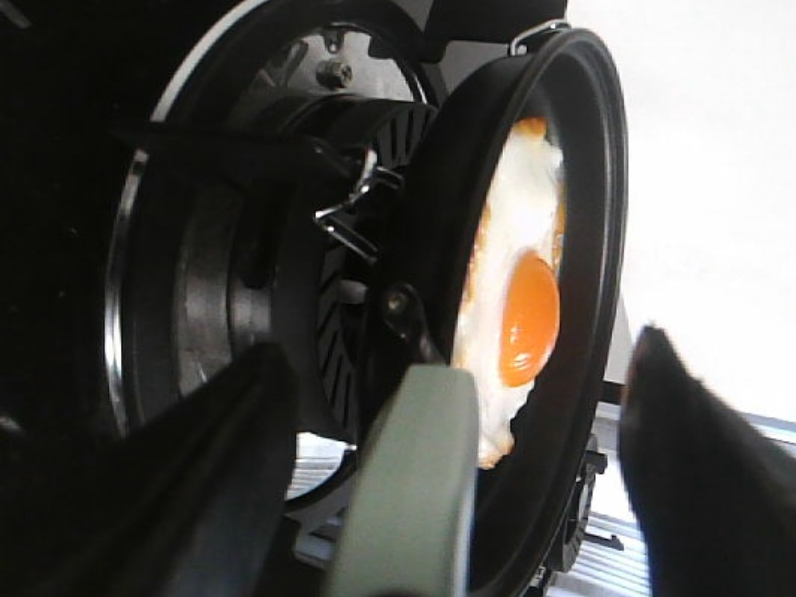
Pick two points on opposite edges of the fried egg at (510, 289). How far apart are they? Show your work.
True size ≈ 11.2 cm
Edge pixels: (493, 465), (527, 120)
Apparent size = √((527 - 493)² + (465 - 120)²) = 347 px
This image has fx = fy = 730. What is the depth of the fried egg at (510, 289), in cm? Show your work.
Depth = focal length × true size / apparent size = 730 × 11.2 / 347 = 23.6 cm
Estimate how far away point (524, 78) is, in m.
0.17
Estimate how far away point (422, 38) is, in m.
0.26
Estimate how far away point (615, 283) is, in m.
0.29
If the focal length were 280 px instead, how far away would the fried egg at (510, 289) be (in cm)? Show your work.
Depth = focal length × true size / apparent size = 280 × 11.2 / 347 = 9.0 cm
